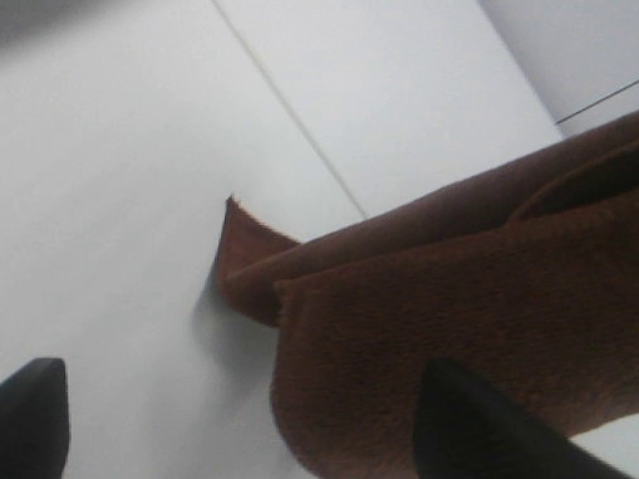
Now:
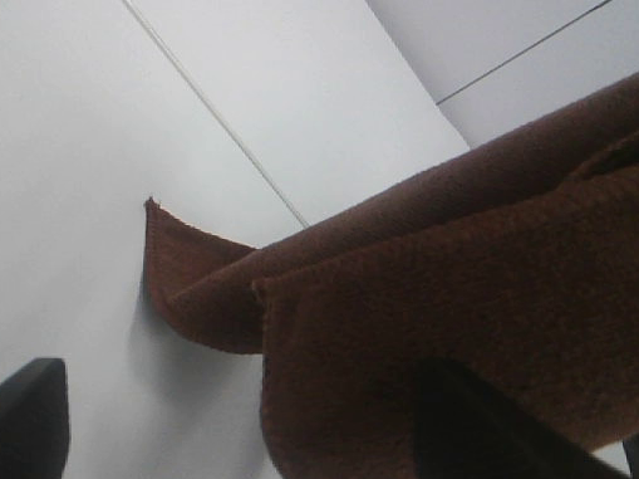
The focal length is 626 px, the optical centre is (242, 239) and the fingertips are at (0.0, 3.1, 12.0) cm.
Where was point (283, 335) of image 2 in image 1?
[291, 328]
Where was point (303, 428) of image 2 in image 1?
[301, 403]
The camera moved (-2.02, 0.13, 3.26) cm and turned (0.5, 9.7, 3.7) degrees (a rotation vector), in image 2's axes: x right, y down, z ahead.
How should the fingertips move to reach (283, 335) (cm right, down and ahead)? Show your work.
In image 1: (291, 328)
Lens distortion: small
Corrected for the turn = (291, 328) rotated by (-0.5, -9.7, -3.7) degrees = (191, 334)
Disparity in x = 191 - 283 = -92 px
Pixels from centre = 191 - 242 = -51 px
Depth = (focal length * move right - pixels from centre * move ahead) / disparity = (626 * (-2.02) - (-51) * 3.26) / (-92) = (-1264.52 - (-166.26)) / (-92) = -1098.26 / (-92) = 11.9 cm
Right of the camera = (x - centre x) * depth / focal length = (283 - 242) * 11.9 / 626 = 0.8 cm
Down from the camera = (y - centre y) * depth / focal length = (335 - 239) * 11.9 / 626 = 1.8 cm
Offset = (right, down, depth) - fingertips = (0.8, 1.8, 11.9) - (0.0, 3.1, 12.0) = (0.8, -1.3, -0.1) cm
Between the fingers? maybe
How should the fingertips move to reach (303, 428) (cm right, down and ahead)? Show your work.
In image 1: (301, 403)
Lens distortion: small
Corrected for the turn = (301, 403) rotated by (-0.5, -9.7, -3.7) degrees = (205, 408)
Disparity in x = 205 - 303 = -98 px
Pixels from centre = 205 - 242 = -37 px
Depth = (focal length * move right - pixels from centre * move ahead) / disparity = (626 * (-2.02) - (-37) * 3.26) / (-98) = (-1264.52 - (-120.62)) / (-98) = -1143.9 / (-98) = 11.7 cm
Right of the camera = (x - centre x) * depth / focal length = (303 - 242) * 11.7 / 626 = 1.1 cm
Down from the camera = (y - centre y) * depth / focal length = (428 - 239) * 11.7 / 626 = 3.5 cm
Offset = (right, down, depth) - fingertips = (1.1, 3.5, 11.7) - (0.0, 3.1, 12.0) = (1.1, 0.4, -0.3) cm
Between the fingers? yes
